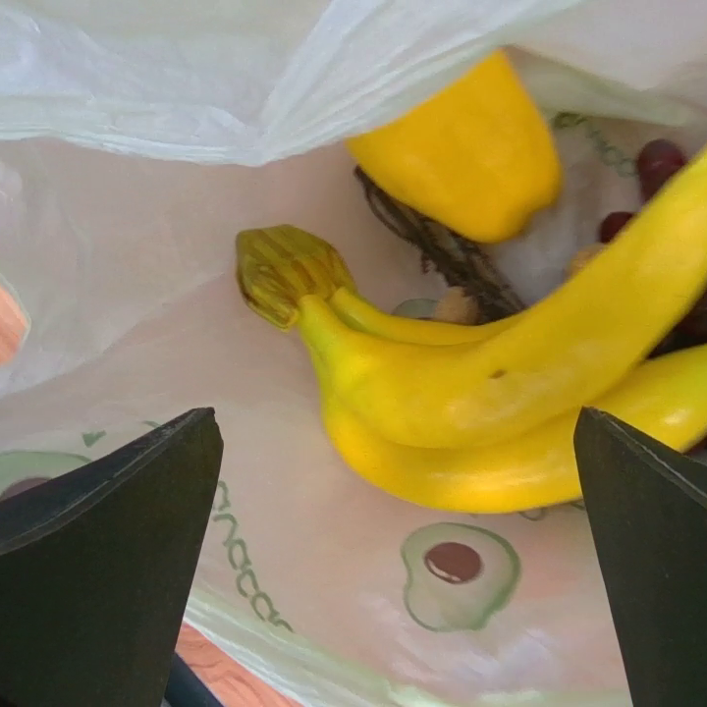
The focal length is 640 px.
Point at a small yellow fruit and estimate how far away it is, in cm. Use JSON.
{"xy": [463, 147], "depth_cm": 24.2}
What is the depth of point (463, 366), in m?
0.20
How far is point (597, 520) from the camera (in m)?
0.13
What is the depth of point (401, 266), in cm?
31.3
